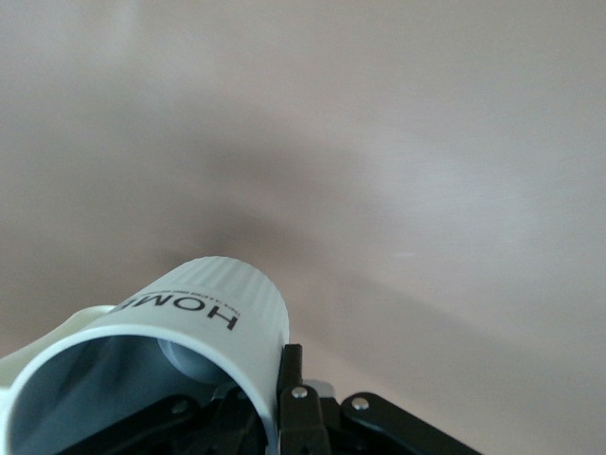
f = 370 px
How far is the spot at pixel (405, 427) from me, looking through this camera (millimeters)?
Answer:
Roughly 97 millimeters from the viewpoint.
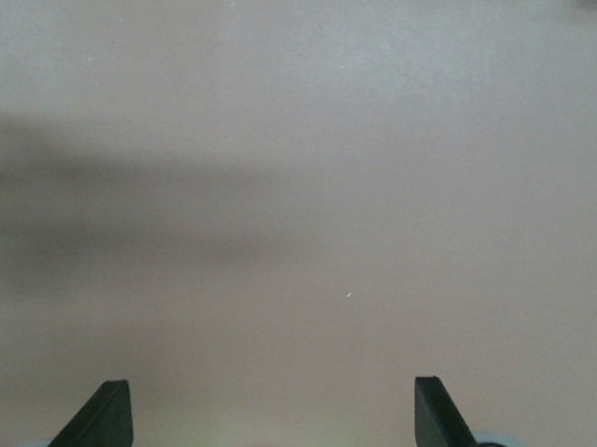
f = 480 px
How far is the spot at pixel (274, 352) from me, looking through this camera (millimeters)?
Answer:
Roughly 687 millimeters from the viewpoint.
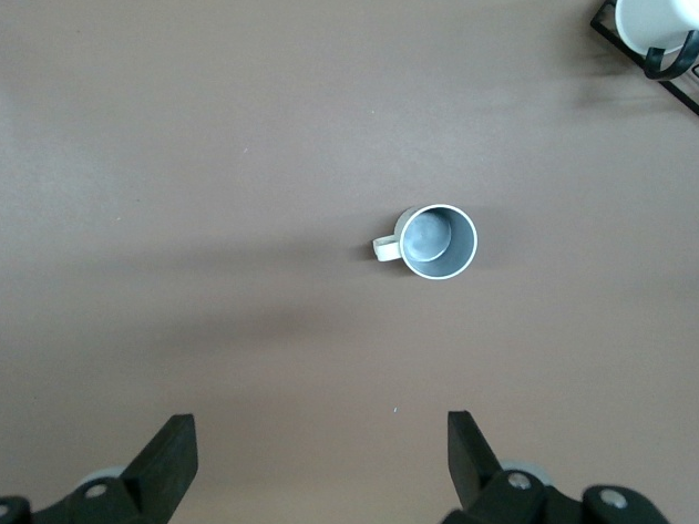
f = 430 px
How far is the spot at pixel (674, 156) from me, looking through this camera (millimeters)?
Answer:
Roughly 538 millimeters from the viewpoint.
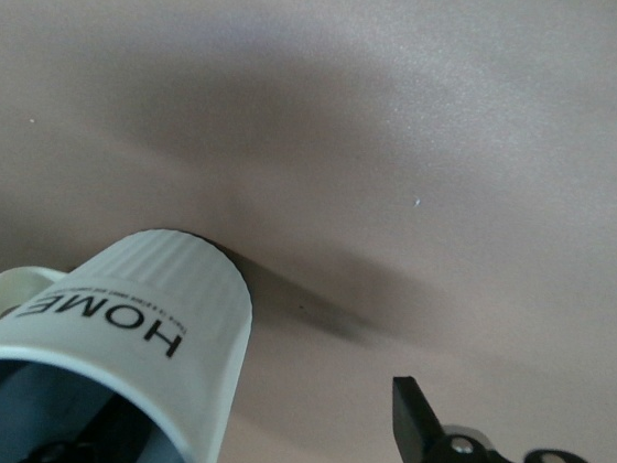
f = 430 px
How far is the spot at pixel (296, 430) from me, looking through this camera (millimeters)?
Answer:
Roughly 219 millimeters from the viewpoint.
